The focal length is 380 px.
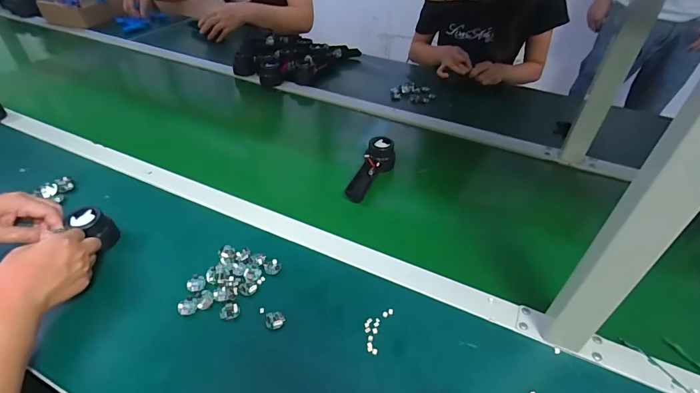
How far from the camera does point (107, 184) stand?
0.67m

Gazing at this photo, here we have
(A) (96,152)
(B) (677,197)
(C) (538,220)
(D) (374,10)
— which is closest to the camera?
(B) (677,197)

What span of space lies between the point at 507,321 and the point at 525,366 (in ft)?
0.20

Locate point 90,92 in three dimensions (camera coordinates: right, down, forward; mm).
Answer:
(-1051, -419, 1525)

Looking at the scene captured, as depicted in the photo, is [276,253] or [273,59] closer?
[276,253]

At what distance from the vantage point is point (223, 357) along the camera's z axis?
0.45 m

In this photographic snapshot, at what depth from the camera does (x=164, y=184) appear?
67.3 cm

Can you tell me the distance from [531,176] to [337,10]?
1503mm

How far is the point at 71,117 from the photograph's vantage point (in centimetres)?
151.8

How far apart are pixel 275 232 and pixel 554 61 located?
5.438 feet

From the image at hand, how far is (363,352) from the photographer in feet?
1.49

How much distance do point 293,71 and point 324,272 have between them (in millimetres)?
627

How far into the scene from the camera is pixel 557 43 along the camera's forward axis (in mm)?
1639

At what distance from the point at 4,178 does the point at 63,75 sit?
102.8 cm

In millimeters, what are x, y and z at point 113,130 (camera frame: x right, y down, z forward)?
(-1013, -284, 1612)

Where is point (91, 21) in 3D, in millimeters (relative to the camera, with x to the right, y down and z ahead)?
(-823, -556, 1198)

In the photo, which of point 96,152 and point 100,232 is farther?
point 96,152

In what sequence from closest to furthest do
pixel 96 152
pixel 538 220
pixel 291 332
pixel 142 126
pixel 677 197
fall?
1. pixel 677 197
2. pixel 291 332
3. pixel 96 152
4. pixel 538 220
5. pixel 142 126

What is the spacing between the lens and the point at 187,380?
1.408ft

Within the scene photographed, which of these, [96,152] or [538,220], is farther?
[538,220]

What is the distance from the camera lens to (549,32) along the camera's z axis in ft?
3.30

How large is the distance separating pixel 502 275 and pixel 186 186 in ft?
3.18

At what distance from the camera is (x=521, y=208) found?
1.03 meters
